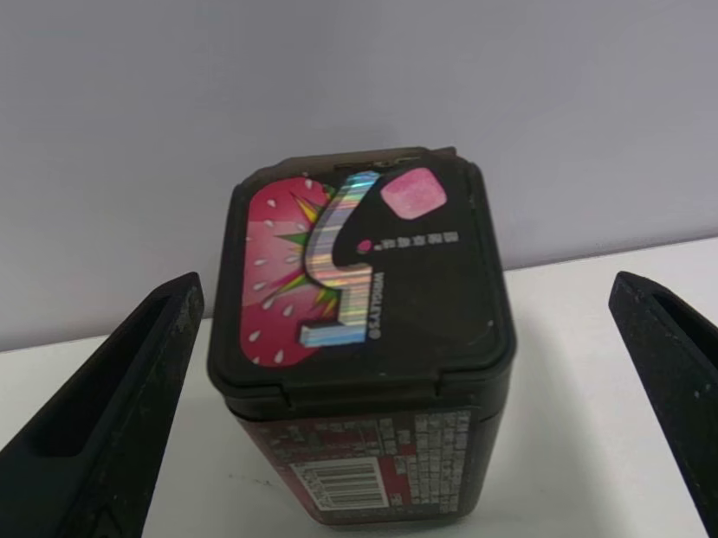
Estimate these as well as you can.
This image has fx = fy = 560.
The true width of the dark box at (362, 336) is 4 cm.
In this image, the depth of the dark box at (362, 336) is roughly 8 cm.
